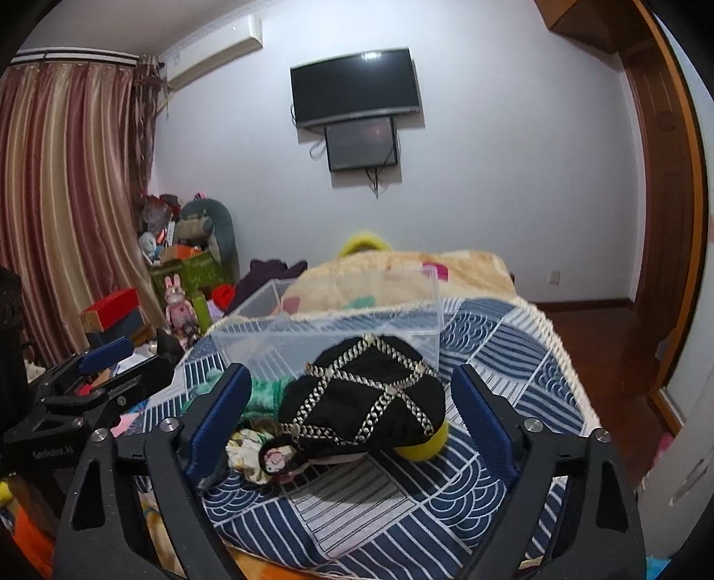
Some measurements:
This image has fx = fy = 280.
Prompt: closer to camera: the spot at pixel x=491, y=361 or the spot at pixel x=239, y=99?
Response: the spot at pixel x=491, y=361

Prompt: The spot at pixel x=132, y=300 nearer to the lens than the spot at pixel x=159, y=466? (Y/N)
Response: N

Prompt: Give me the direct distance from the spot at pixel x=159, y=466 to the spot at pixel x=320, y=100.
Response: roughly 173.6 centimeters

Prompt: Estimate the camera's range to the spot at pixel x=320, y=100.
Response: roughly 130.9 centimeters

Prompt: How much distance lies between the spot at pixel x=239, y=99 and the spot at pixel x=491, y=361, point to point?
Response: roughly 204.2 centimeters

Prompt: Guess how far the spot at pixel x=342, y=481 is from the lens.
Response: roughly 17.9 centimeters

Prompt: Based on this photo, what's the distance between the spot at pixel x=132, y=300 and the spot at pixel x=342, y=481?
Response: roughly 123.0 centimeters

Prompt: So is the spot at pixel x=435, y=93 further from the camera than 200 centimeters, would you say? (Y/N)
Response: N

